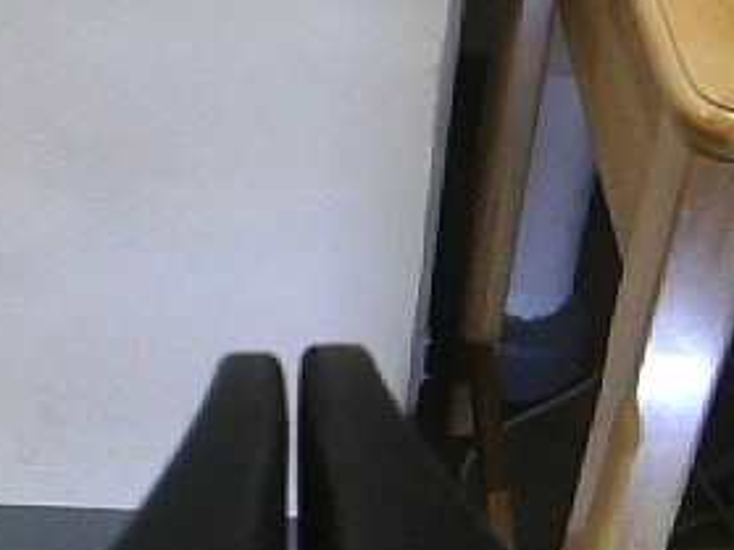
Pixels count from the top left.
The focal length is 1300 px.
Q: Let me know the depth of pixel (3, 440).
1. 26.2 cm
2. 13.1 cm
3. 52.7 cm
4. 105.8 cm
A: 4
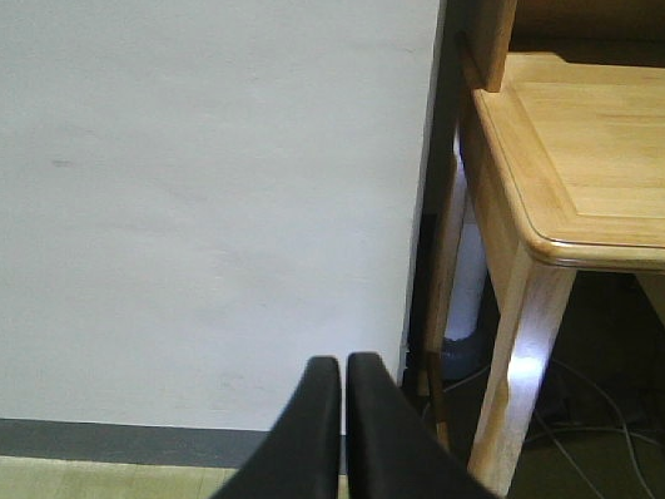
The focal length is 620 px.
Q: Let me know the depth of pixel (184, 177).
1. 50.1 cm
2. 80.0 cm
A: 2
